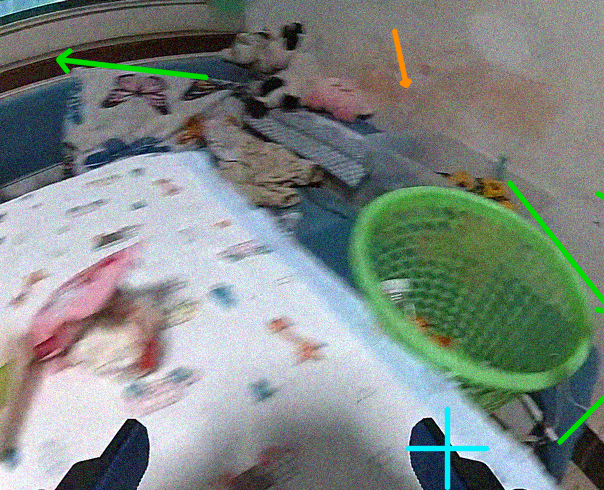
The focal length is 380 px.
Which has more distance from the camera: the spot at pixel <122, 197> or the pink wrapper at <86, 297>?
Probably the spot at pixel <122, 197>.
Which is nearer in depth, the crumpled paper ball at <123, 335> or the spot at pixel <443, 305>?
The crumpled paper ball at <123, 335> is nearer the lens.
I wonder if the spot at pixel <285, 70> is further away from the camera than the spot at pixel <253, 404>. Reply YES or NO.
YES
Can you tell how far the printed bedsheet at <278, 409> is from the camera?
Close to 9.2 in.
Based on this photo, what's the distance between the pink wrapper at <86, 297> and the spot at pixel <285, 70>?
approx 48.7 in
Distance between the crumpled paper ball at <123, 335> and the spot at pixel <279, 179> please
roughly 36.6 in
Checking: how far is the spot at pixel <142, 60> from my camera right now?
It's roughly 50.6 in from the lens.
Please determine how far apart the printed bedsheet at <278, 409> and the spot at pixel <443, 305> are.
About 14.8 in.
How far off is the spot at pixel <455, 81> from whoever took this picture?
It's about 37.8 in away.
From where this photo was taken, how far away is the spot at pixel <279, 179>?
43.5 in from the camera.
